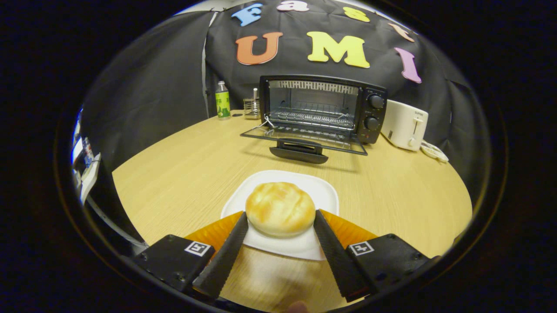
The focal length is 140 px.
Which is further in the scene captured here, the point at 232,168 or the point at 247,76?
the point at 247,76

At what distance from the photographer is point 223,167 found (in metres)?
0.27

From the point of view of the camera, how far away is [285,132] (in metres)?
0.41

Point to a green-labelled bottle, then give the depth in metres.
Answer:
[223,101], 0.516 metres

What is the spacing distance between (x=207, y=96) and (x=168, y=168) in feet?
2.73

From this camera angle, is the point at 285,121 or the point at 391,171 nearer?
the point at 391,171

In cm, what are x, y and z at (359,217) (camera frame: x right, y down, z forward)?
(11.3, 10.0, 16.5)

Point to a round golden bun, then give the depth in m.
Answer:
(280,208), 0.122 m

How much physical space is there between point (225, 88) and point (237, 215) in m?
0.60

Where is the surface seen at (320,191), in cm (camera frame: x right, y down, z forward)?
(5.9, 5.9, 20.3)

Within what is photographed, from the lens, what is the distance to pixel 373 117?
28.5 cm

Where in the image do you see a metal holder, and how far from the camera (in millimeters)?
(251, 106), 532 millimeters

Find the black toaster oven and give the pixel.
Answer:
[322, 106]

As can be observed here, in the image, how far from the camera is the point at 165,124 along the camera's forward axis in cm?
61.1

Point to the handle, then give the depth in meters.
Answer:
[299, 154], 0.271 meters

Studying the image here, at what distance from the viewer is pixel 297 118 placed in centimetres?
42.9

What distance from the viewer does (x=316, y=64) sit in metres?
0.60

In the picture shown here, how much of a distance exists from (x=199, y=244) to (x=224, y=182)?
17.2 centimetres

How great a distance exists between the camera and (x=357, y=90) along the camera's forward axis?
276mm

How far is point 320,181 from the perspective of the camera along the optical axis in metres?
0.22

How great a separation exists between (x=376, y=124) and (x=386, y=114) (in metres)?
0.21

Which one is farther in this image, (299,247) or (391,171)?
(391,171)

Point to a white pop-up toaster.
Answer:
(404, 124)
